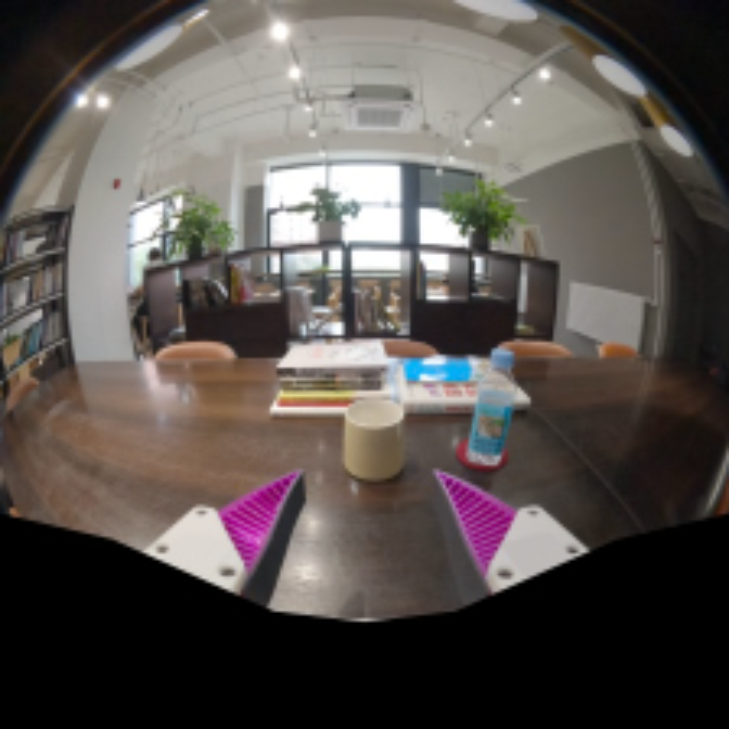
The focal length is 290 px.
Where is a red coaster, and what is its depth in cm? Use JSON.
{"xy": [460, 450], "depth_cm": 42.4}
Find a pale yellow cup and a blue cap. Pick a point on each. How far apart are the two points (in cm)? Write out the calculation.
Pale yellow cup: pixel (372, 427), depth ~ 34.6 cm
Blue cap: pixel (499, 359), depth ~ 34.3 cm
Gap across the image ~ 18.6 cm
Depth gap = 34.6 - 34.3 = 0.3 cm
Distance = sqrt(gap across the image**2 + depth gap**2) = sqrt(18.6**2 + 0.3**2) = 18.6 cm
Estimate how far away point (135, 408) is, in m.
0.533
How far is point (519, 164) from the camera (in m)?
3.866
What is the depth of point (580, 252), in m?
2.879
